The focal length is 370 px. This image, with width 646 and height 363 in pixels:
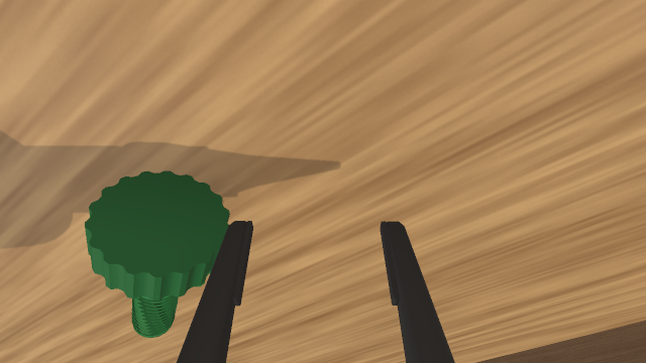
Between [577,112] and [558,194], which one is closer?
[577,112]

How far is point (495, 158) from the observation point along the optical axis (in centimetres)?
14.6

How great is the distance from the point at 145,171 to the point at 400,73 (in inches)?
4.05

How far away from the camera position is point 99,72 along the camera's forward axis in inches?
4.68

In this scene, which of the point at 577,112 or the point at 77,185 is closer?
the point at 577,112

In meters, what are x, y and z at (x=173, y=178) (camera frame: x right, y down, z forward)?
(-0.060, -0.001, 0.146)

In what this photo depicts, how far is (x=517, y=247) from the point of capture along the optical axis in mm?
188

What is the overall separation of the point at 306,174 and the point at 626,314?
24.1 cm

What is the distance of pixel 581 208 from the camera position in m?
0.167

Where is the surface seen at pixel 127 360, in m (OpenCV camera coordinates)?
(-0.152, 0.140, 0.286)

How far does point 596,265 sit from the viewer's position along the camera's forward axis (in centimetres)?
20.0

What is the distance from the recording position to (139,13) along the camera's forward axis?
107mm

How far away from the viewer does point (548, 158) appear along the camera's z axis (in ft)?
0.481

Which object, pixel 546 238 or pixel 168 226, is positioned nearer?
pixel 168 226

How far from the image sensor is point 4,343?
0.262 metres

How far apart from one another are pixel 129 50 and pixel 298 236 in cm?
10.6

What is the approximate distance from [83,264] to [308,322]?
0.137m
